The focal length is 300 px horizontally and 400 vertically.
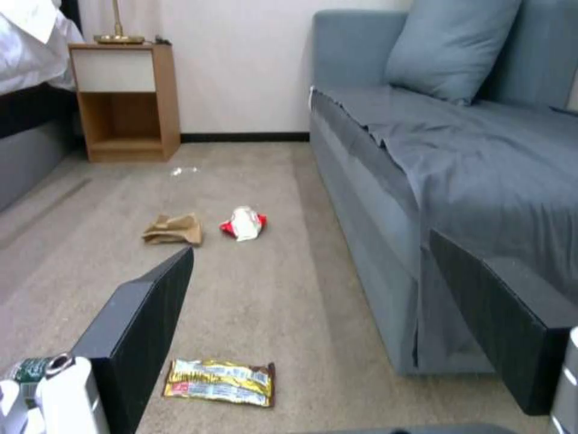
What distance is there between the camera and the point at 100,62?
1.404m

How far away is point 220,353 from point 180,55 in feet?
4.989

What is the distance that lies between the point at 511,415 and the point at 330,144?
70.5 cm

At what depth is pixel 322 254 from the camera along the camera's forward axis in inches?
35.75

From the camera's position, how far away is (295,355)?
61.1cm

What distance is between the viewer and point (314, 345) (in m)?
0.631

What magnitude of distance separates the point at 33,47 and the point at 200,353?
1218mm

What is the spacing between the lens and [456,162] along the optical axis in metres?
0.489

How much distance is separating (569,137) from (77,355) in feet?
3.072

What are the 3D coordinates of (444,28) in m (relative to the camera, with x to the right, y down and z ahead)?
(0.604, -0.541, 1.144)

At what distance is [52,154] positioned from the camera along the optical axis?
1.426 m

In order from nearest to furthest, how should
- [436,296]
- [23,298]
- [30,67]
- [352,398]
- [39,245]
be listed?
[436,296]
[352,398]
[23,298]
[39,245]
[30,67]

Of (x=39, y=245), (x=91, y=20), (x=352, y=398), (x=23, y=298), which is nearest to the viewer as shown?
(x=352, y=398)

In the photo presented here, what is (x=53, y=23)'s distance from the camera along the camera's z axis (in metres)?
1.149

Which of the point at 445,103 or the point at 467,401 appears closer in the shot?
the point at 467,401

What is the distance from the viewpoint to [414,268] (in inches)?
17.82

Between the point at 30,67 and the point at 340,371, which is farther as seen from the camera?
the point at 30,67

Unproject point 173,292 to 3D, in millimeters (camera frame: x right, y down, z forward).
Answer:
(-39, 20, 99)

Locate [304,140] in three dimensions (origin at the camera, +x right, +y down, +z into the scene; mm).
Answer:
(103, -357, 1936)

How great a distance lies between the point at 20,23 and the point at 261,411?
1.382m

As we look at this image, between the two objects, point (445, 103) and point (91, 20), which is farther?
point (91, 20)

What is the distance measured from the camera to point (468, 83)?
1050mm

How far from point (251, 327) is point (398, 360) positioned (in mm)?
313
